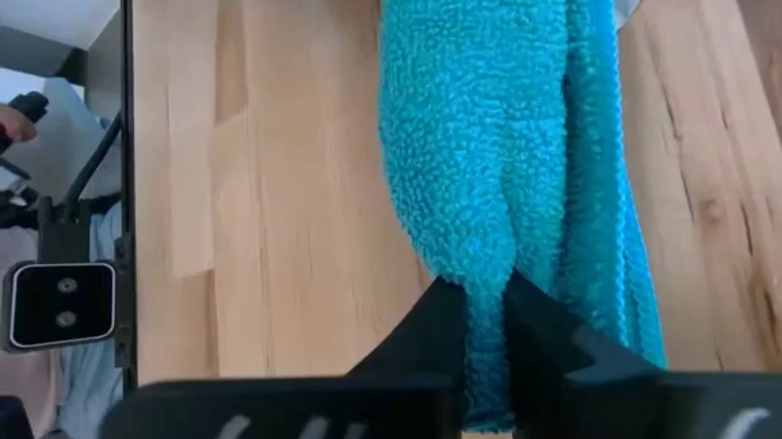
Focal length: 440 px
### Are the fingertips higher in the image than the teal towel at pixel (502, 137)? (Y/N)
N

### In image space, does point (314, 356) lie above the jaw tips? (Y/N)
N

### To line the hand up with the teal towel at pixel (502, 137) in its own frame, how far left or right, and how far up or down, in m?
0.005 right and 0.036 up

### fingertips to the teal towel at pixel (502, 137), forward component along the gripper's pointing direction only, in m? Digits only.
0.006

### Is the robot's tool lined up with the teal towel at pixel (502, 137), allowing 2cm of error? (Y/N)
N

